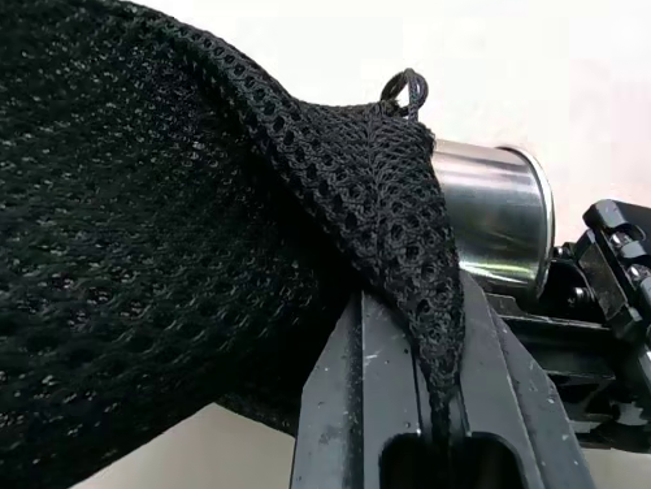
Please report the distance between the lens and the black drawstring pouch at pixel (113, 232). Round it. Use a full sentence.

Looking through the camera, the black drawstring pouch at pixel (113, 232) is about 8cm away.

Please report the distance between the lens and the metal cup at pixel (491, 213). Round it. Use a full sentence.

Looking through the camera, the metal cup at pixel (491, 213) is about 11cm away.

Please report the distance between the lens and the surface at (98, 9). Round it. Use a full sentence.

Looking through the camera, the surface at (98, 9) is about 11cm away.

Please report the distance between the lens and the surface at (74, 107). Round it. Use a full sentence.

Looking through the camera, the surface at (74, 107) is about 10cm away.

Please report the distance between the lens and the surface at (181, 392). Round it. Use a full sentence.

Looking through the camera, the surface at (181, 392) is about 7cm away.

Please report the distance between the lens and the surface at (260, 85). Round it. Use a full sentence.

Looking through the camera, the surface at (260, 85) is about 10cm away.

Please estimate how far the black drawstring pouch at pixel (113, 232) lies from the metal cup at pixel (491, 213). Round it. Use a full sentence.

In the real scene, the black drawstring pouch at pixel (113, 232) and the metal cup at pixel (491, 213) are separated by 7cm, point to point.

What depth would a depth sensor at the camera report for the surface at (433, 323)? Round it. Use a full sentence.

From where the picture was taken, the surface at (433, 323) is about 7cm away.

